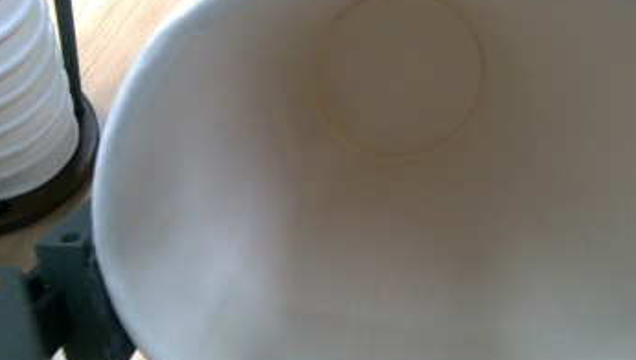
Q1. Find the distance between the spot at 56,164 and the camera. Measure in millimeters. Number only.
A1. 192

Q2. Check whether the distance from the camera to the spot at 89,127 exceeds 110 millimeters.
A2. Yes.

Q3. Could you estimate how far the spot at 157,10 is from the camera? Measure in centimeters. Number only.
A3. 29.7

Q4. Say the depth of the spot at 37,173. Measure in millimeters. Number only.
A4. 184

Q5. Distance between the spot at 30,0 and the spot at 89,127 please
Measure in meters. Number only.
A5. 0.089

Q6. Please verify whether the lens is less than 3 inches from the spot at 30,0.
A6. No.

